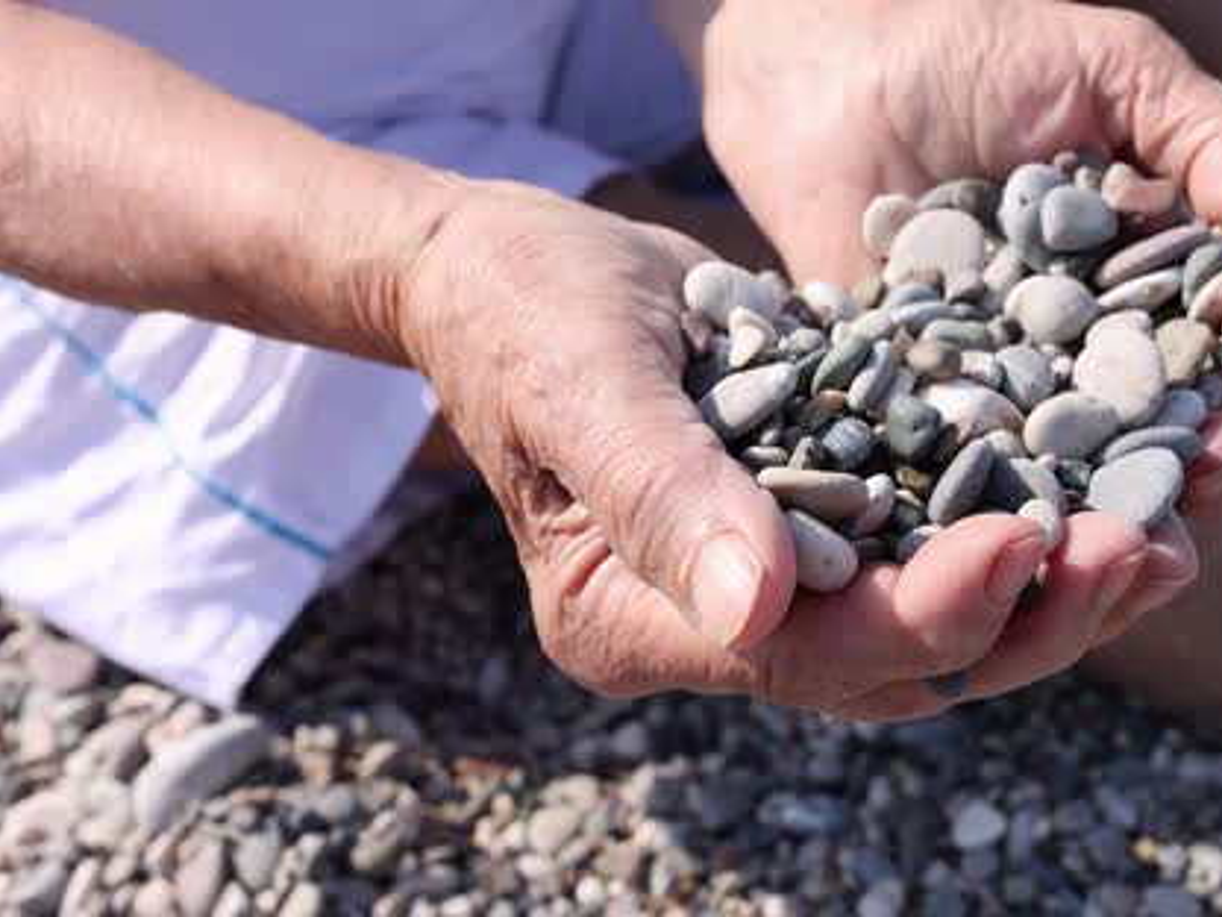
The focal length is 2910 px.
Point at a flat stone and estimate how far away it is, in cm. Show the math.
Location: (195, 768)
Opposite edges: (136, 812), (262, 724)
Size in pixels = √((262 - 136)² + (812 - 724)²) = 154 px
Physical size ≈ 3.2 cm
Depth = focal length · physical size / size in pixels = 2910 · 3.2 / 154 = 60.5 cm
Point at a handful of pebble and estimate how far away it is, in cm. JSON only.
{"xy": [982, 360], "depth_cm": 49.9}
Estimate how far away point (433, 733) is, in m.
0.623
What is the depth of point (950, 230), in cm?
53.5
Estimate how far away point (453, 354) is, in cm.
48.7
